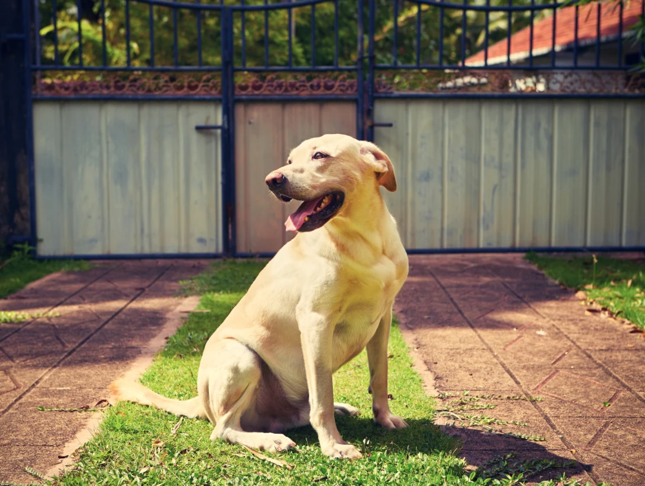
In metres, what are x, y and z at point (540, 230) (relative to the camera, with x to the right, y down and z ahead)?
(2.60, -0.15, 8.52)

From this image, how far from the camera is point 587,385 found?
4.21 meters

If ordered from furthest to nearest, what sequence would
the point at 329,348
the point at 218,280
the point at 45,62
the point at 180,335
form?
1. the point at 45,62
2. the point at 218,280
3. the point at 180,335
4. the point at 329,348

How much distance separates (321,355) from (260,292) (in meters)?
0.46

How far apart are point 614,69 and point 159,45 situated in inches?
413

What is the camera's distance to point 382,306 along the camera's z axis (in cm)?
333

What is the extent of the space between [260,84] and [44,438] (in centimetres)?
562

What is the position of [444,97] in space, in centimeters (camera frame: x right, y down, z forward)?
(142, -170, 831)

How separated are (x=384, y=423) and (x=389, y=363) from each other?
113cm

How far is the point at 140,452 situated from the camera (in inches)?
128

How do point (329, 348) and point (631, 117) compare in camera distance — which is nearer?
point (329, 348)

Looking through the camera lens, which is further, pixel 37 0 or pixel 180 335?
pixel 37 0

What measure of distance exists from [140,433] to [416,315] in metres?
3.01

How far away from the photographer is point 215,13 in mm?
17234

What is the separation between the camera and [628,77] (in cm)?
866

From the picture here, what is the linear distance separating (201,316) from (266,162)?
3086 millimetres

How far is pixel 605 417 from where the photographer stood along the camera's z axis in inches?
146

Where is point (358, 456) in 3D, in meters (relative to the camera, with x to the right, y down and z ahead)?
(0.16, 0.95, 3.16)

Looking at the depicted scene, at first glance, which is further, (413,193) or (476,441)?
(413,193)

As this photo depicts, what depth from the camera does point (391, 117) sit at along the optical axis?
27.5 ft

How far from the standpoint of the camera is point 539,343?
202 inches

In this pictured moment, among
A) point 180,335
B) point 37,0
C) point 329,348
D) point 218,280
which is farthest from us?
point 37,0

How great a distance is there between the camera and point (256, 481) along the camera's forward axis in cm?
296
